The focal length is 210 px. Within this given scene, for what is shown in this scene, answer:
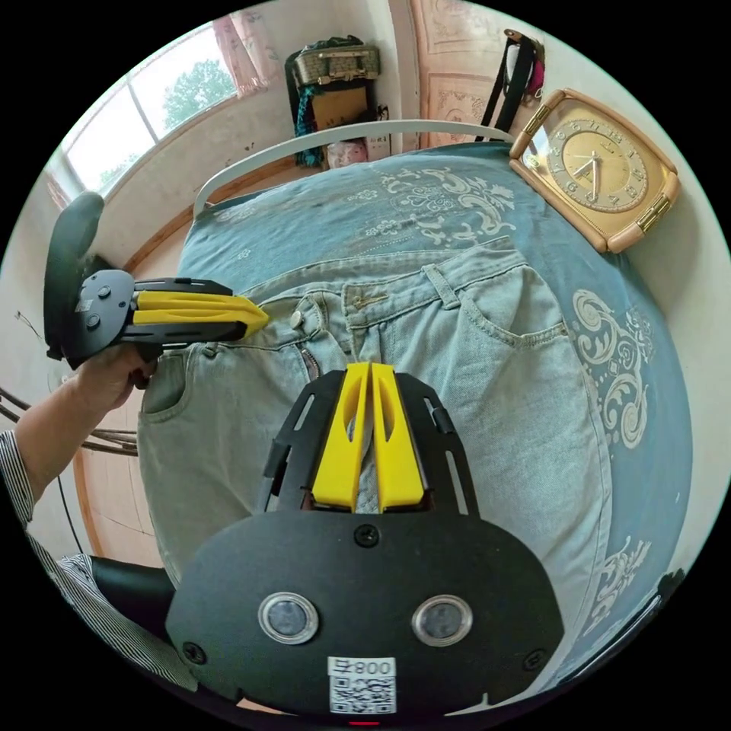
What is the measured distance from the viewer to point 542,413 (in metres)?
0.191

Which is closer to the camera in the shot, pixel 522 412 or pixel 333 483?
pixel 333 483

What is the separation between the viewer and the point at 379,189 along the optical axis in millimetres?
330

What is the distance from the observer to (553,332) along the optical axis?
0.672 feet

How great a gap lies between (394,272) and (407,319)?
0.076 metres

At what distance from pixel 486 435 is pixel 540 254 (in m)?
0.310

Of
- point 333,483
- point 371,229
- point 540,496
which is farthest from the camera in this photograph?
point 371,229

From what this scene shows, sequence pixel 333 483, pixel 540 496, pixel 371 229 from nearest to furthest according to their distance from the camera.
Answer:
1. pixel 333 483
2. pixel 540 496
3. pixel 371 229

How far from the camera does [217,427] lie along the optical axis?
0.675 ft

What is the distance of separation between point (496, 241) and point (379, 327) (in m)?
0.237

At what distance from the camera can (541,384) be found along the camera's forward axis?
19.9cm

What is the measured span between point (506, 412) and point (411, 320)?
142 millimetres

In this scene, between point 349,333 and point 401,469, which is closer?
point 401,469

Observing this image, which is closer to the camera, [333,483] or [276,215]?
[333,483]

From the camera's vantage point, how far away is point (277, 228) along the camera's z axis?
318 millimetres

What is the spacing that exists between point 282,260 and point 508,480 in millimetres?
412

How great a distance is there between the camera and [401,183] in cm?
33.4

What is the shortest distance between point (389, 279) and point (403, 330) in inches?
2.99

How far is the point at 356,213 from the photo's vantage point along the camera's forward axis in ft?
1.016

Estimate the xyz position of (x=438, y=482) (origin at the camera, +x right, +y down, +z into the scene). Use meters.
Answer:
(0.023, 0.036, 0.063)

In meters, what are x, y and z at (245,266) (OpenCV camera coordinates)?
(-0.205, -0.176, 0.295)

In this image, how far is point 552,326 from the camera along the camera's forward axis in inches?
8.12

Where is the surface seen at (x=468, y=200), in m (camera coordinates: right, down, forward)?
(0.187, -0.327, 0.303)
